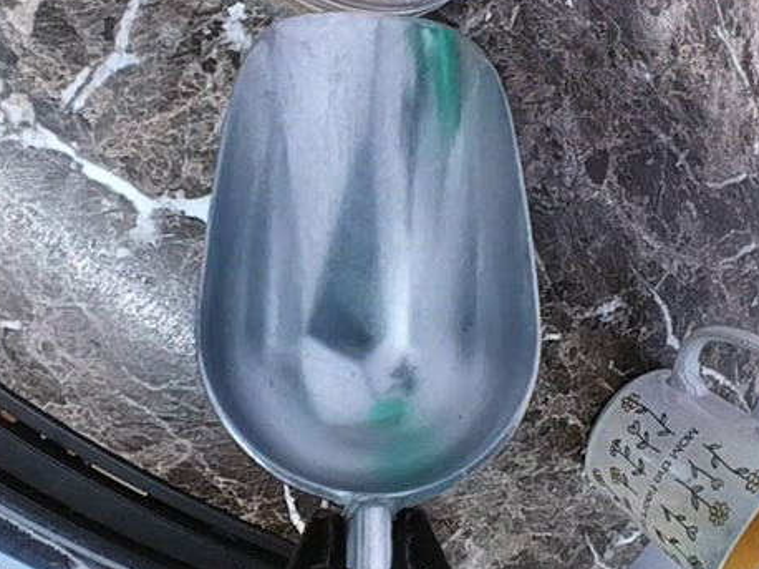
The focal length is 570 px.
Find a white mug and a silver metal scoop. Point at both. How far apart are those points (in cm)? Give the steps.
White mug: at (716, 483), depth ≈ 21.5 cm
Silver metal scoop: at (370, 296), depth ≈ 9.4 cm
Offset across the image ≈ 19.4 cm
Depth offset = 21.5 - 9.4 = 12.1 cm
Straight-line distance = sqrt(offset across the image^2 + depth offset^2) = sqrt(19.4^2 + 12.1^2) = 22.9 cm
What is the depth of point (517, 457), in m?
0.29
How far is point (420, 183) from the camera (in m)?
0.10
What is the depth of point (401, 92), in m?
0.11
